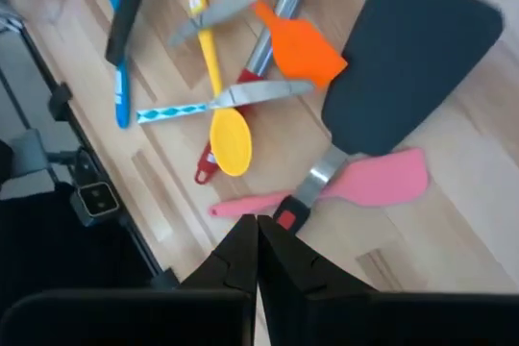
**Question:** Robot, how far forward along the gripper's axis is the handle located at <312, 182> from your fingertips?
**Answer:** 6.0 in

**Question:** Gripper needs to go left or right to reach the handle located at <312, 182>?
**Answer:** right

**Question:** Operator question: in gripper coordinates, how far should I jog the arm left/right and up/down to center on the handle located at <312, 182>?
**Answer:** 2.5 in to the right, 1.8 in down

